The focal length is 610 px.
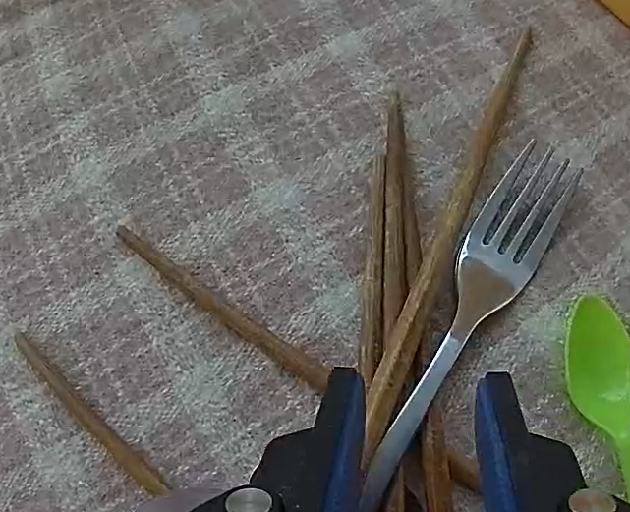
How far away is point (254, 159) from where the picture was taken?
0.190m

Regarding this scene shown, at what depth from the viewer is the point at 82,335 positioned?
16.8 cm

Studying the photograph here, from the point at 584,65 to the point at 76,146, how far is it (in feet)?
0.622

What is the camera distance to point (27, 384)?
163 mm

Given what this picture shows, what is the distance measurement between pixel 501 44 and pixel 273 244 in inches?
4.59

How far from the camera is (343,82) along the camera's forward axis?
202 millimetres

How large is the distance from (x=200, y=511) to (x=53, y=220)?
0.129 meters

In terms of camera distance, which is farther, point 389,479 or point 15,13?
point 15,13

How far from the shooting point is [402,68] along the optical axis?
20.5 cm

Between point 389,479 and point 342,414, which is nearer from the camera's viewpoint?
point 342,414

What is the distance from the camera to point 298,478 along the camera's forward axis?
0.087 m

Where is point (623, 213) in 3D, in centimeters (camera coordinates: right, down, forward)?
(10.6, -1.4, 18.9)

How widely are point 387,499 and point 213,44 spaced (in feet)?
0.521

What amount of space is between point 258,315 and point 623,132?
0.484ft

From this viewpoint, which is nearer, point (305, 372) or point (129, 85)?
point (305, 372)

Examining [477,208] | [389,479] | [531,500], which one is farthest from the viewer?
[477,208]

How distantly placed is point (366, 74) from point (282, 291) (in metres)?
0.083

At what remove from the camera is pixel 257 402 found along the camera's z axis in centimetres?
16.4

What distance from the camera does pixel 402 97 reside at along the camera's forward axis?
0.200 metres

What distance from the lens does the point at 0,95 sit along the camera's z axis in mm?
194

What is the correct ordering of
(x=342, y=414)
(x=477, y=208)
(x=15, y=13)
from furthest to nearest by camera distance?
(x=15, y=13) → (x=477, y=208) → (x=342, y=414)

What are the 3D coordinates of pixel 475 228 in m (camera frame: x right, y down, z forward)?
(0.050, -0.009, 0.183)

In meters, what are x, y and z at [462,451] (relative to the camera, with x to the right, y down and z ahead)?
(0.040, 0.056, 0.162)
